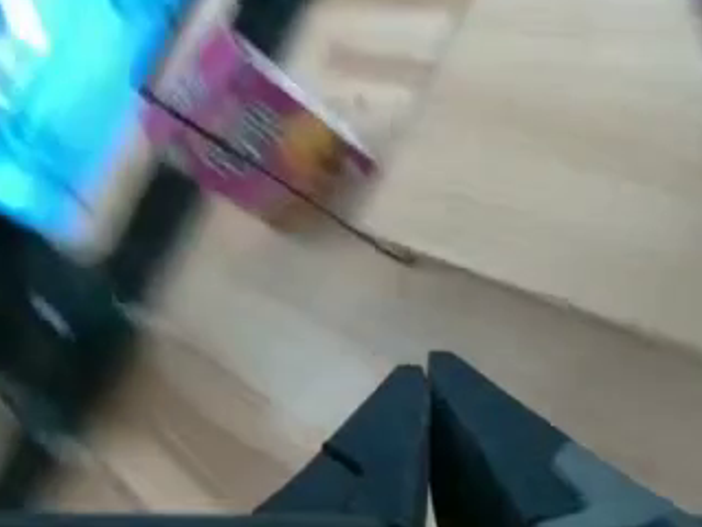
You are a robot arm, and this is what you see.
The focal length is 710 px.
Query: What's the depth of the spot at (143, 501) in this frame? (Unit: inches)
Result: 18.2
Query: Compute the depth of the spot at (332, 82) in camera coordinates. (Unit: inches)
Result: 19.9
Query: need distance the spot at (143, 501) to the spot at (338, 391)
(Unit: inches)
Result: 6.6
Query: If you measured straight from the spot at (341, 293) to the spot at (330, 317) with a ruler, what would you get? (Unit: inches)
Result: 0.6
Query: For this image, determine the depth of the spot at (338, 391). (Unit: inches)
Result: 15.6
Query: Find the depth of the spot at (242, 93). (Unit: inches)
Result: 14.7
Query: Compare the depth of the spot at (97, 471) and the spot at (341, 293). Which is farther?
Result: spot at (97, 471)
Query: Less than 38 inches between the lens and the spot at (330, 317)? Reply YES or NO.
Result: YES
